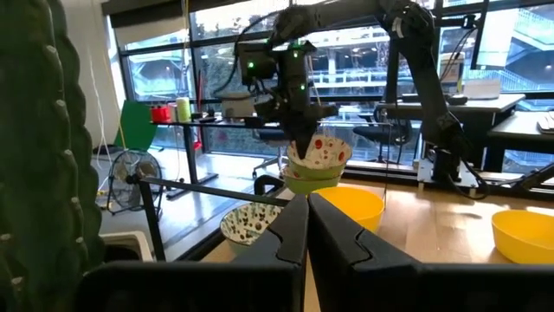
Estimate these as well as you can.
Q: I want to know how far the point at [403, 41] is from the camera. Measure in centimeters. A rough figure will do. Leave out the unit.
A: 56
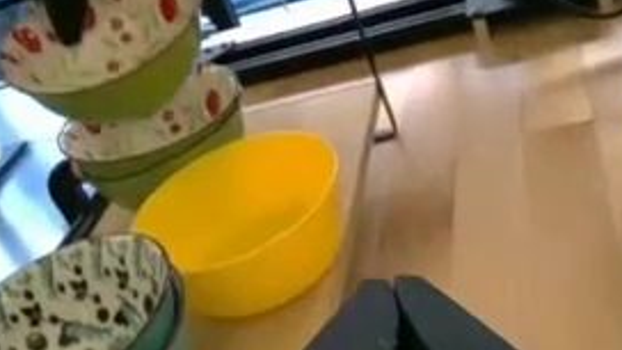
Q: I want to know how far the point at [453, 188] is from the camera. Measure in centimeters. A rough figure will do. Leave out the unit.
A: 49
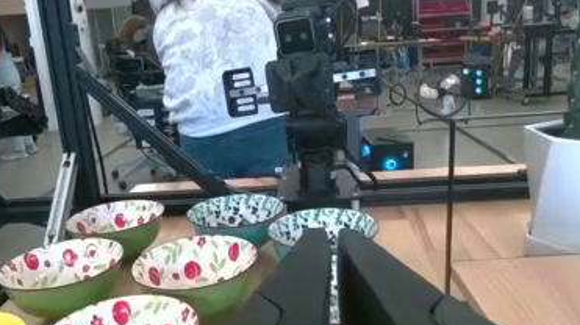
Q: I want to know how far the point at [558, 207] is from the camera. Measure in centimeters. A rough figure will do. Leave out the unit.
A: 53
